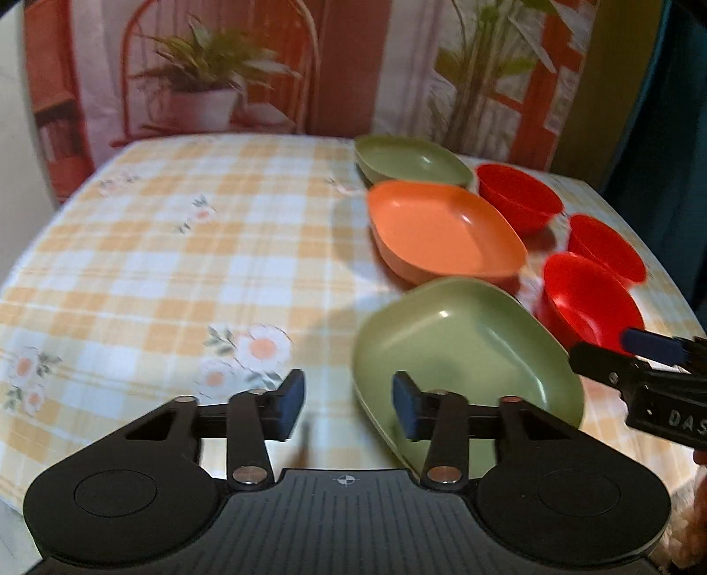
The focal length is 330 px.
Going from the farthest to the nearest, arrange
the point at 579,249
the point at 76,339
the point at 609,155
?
the point at 609,155, the point at 579,249, the point at 76,339

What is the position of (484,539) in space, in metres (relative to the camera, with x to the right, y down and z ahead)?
(0.022, 0.038, 0.037)

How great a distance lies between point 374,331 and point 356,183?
0.223 meters

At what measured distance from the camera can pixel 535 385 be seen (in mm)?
174

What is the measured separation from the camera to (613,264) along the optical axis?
0.909ft

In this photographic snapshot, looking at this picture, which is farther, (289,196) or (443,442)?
(289,196)

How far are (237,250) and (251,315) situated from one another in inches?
2.86

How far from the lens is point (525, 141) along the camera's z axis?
50.7 centimetres

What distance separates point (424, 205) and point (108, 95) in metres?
0.648

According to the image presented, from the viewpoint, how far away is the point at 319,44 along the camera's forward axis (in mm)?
420

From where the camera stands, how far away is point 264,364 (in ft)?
0.661

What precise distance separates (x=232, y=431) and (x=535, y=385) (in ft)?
0.585

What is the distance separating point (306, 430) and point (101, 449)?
13.3cm

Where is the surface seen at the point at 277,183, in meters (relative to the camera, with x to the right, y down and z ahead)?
(-0.073, -0.125, 0.351)

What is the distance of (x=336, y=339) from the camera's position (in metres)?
0.219

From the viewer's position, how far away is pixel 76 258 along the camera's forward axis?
246 millimetres

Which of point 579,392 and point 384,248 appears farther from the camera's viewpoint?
point 384,248

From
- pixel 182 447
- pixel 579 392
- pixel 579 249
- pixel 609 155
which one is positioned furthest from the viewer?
pixel 609 155

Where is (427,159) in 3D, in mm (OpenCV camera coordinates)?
(114, -186, 415)

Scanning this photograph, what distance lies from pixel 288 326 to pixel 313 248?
8.4cm

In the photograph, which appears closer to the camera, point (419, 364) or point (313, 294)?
point (419, 364)

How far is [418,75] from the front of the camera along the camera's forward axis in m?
0.454

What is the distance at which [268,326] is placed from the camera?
22.1 cm
